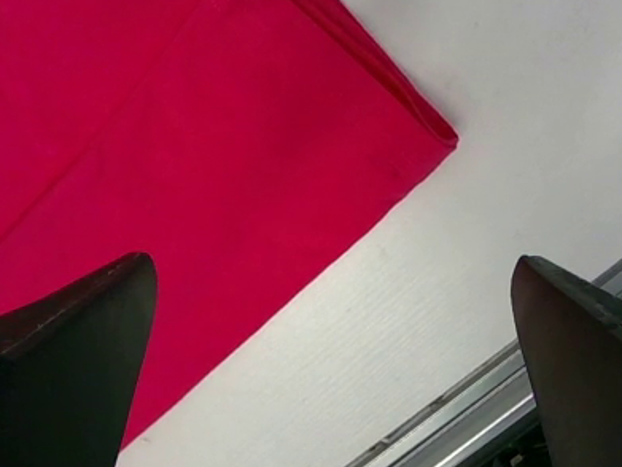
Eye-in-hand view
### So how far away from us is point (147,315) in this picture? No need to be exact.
0.15 m

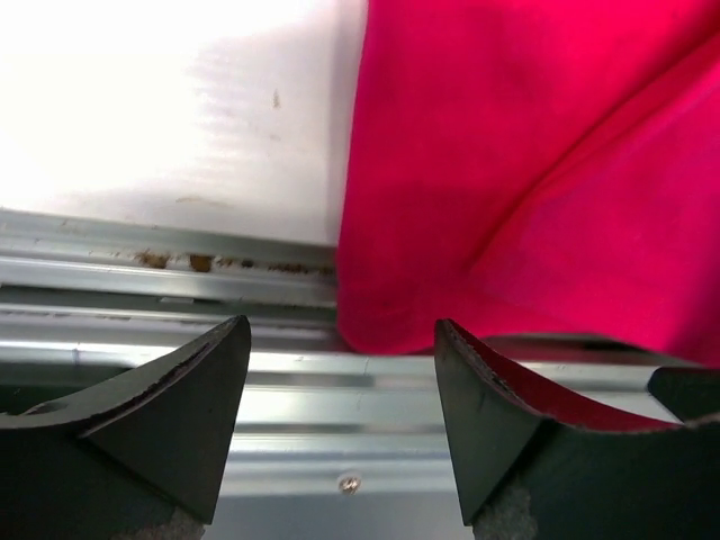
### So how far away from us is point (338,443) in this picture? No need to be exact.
0.20 m

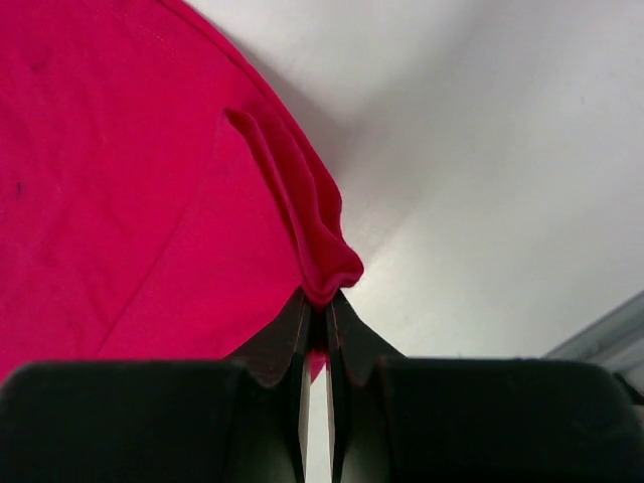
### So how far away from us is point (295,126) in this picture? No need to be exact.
0.21 m

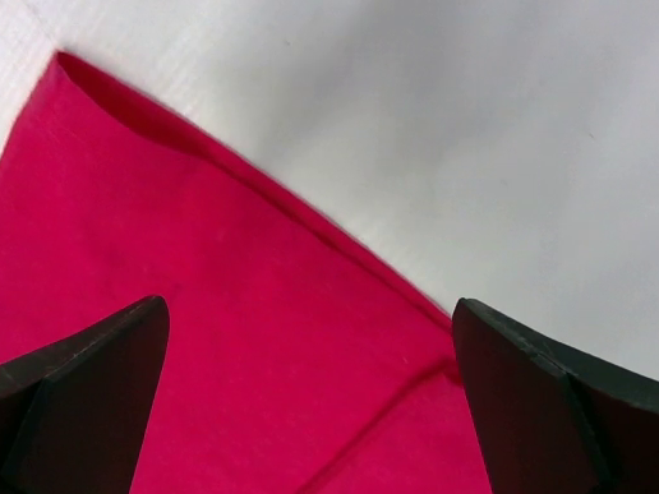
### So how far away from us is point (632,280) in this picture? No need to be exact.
0.21 m

